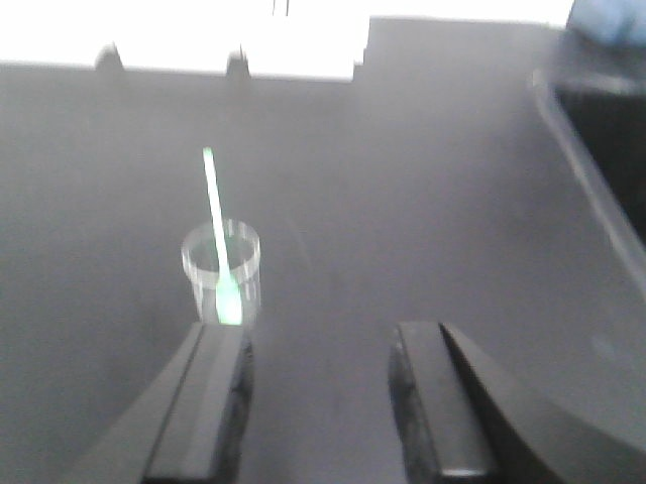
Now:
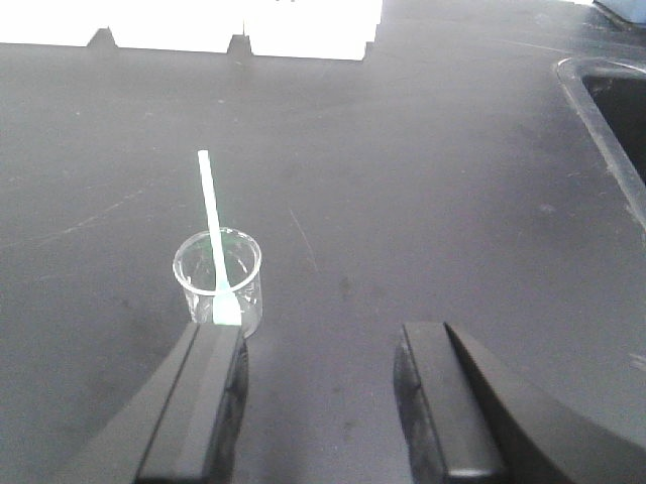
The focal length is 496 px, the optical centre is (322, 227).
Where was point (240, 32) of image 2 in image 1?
[238, 54]
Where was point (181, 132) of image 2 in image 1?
[183, 145]
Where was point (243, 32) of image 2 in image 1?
[241, 54]
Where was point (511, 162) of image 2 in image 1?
[488, 170]
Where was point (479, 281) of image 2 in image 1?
[460, 275]
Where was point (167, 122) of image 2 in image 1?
[170, 136]
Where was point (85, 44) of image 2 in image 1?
[93, 65]
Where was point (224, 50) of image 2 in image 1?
[224, 71]
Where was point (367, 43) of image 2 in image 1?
[356, 66]
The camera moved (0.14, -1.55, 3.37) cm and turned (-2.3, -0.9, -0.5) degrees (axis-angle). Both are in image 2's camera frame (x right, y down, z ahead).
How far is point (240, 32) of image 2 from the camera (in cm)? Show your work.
Match in image 1: (238, 54)
Lens distortion: small
Corrected for the turn = (238, 54) rotated by (2.3, 0.9, 0.5) degrees = (246, 31)
Disparity in x = 246 - 240 = 6 px, too small to triangulate
Depth: about 58.1 cm
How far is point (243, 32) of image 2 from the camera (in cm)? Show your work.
Match in image 1: (241, 54)
Lens distortion: small
Corrected for the turn = (241, 54) rotated by (2.3, 0.9, 0.5) degrees = (249, 31)
Disparity in x = 249 - 243 = 6 px, too small to triangulate
Depth: about 58.4 cm
